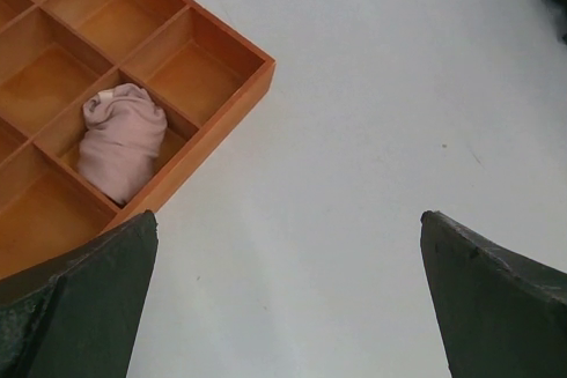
Pulling the pale pink-beige cloth garment @ [127, 125] toward the side edge of the photo it's closest to: right or left?

left

From which side should air be blown at the orange compartmented plastic tray @ [39, 15] to move it away from the photo's middle, right or left?

right

